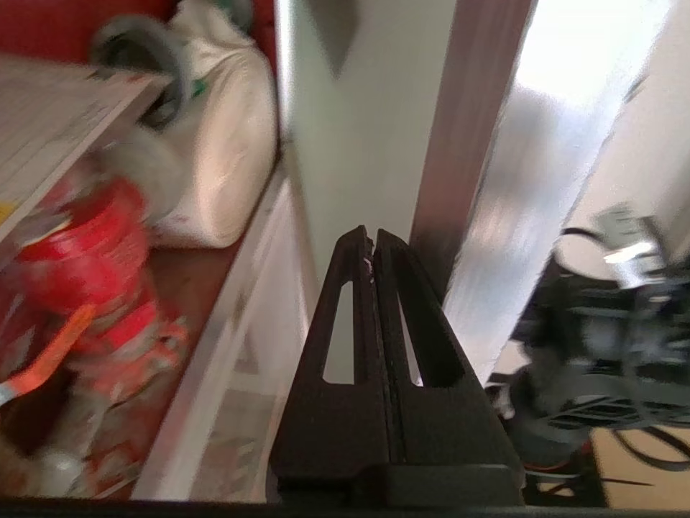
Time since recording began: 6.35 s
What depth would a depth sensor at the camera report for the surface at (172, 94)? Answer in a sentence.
As far as I can tell, the surface at (172, 94) is 18.4 inches from the camera.
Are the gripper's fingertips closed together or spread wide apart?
Closed together
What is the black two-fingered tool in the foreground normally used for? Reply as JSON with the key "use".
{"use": "gripping and picking up objects"}
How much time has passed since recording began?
6.35 s have passed since recording began.
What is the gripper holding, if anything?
Nothing
